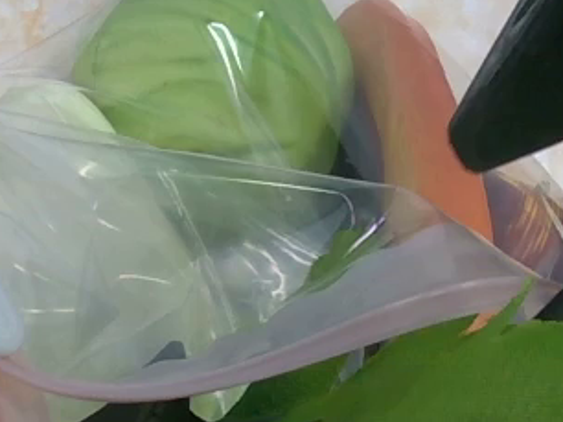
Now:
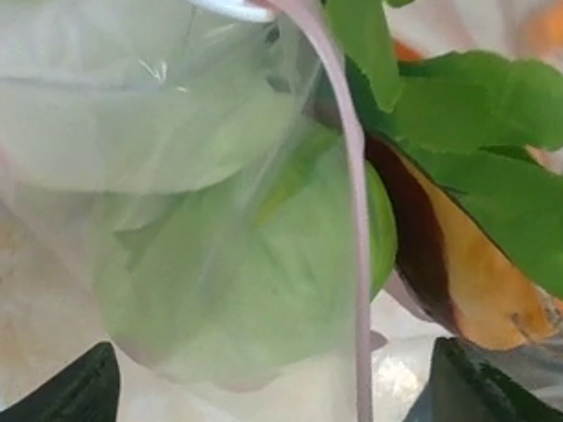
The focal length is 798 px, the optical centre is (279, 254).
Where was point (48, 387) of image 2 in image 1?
on the gripper
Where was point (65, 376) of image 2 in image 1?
on the gripper
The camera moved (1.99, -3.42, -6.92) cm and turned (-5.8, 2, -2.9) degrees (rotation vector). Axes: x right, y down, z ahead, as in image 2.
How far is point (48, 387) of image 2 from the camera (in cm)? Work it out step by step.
Same point in image 1: it moves with the camera, so can't triangulate
Depth by eye ≈ 11.9 cm
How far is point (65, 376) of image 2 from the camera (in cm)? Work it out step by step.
Same point in image 1: it moves with the camera, so can't triangulate
Depth by eye ≈ 12.5 cm
